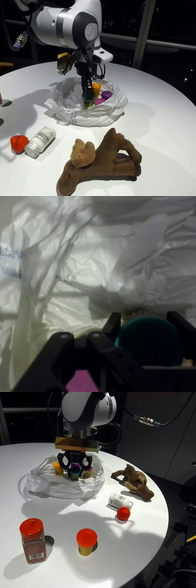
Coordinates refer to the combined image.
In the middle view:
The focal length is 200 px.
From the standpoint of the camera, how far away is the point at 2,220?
11.6 cm

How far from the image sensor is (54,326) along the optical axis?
0.623 feet

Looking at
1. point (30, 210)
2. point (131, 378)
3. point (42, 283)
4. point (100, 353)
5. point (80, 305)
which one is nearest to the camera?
point (131, 378)

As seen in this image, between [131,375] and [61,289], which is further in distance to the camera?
[61,289]

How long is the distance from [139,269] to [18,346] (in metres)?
0.11

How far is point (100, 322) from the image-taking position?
0.18 m

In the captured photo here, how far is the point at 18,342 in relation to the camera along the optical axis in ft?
0.48

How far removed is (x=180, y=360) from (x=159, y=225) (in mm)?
103

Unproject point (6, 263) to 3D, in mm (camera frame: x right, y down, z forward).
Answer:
(-57, -19, 127)

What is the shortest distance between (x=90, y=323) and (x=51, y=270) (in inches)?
2.42

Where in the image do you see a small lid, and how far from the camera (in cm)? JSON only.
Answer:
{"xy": [150, 340], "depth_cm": 14.0}

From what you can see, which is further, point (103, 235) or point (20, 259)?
point (103, 235)

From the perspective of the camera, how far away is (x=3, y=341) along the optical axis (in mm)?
137

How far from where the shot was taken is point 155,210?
0.502 feet

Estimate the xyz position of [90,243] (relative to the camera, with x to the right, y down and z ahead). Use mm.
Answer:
(-6, -42, 166)

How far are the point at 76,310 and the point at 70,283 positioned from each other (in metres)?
0.03

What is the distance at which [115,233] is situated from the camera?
0.531 ft

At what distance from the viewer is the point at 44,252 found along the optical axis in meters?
0.14
